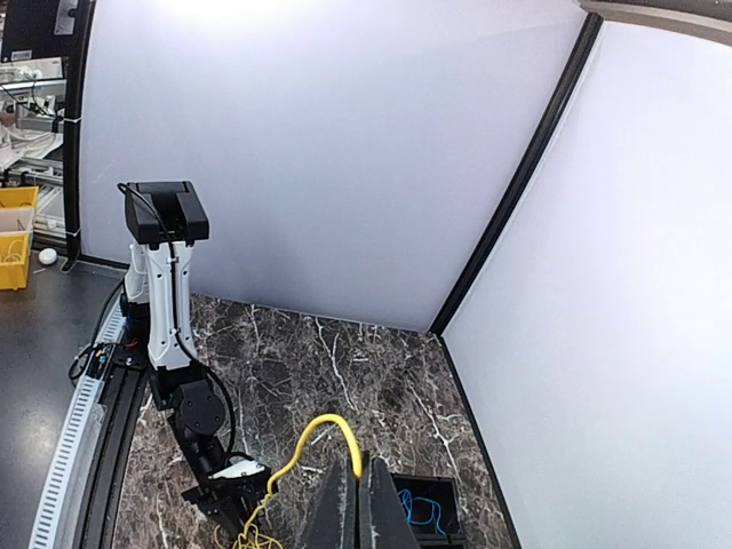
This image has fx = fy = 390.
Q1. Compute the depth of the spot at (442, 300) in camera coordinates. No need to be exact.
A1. Approx. 109 cm

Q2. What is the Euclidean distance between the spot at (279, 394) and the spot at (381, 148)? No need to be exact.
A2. Approx. 55 cm

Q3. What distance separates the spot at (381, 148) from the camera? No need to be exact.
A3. Approx. 80 cm

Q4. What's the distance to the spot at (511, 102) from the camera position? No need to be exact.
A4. Approx. 77 cm

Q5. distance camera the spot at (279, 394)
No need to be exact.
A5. Approx. 75 cm

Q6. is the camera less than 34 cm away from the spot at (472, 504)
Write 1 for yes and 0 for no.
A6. 0

